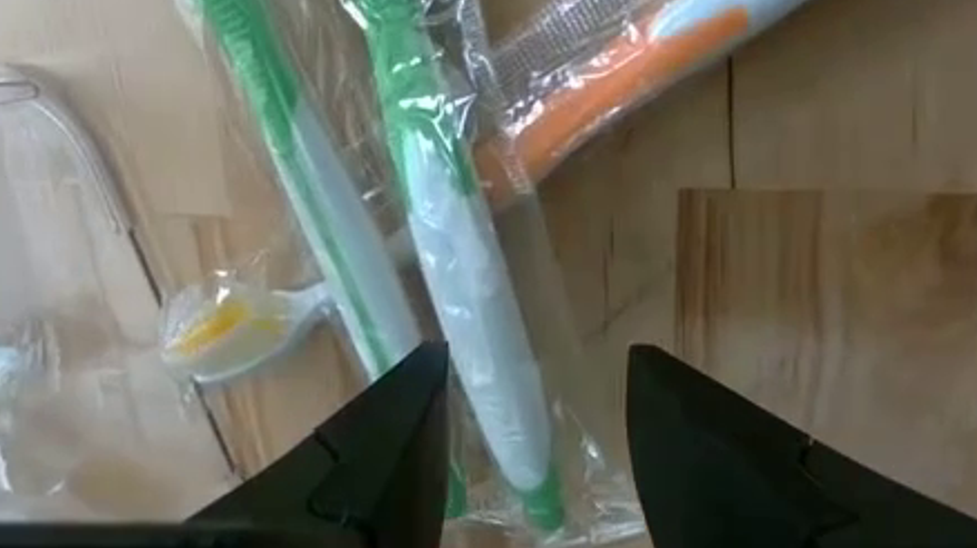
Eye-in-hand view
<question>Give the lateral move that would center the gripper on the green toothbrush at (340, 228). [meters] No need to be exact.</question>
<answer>0.03 meters to the left.</answer>
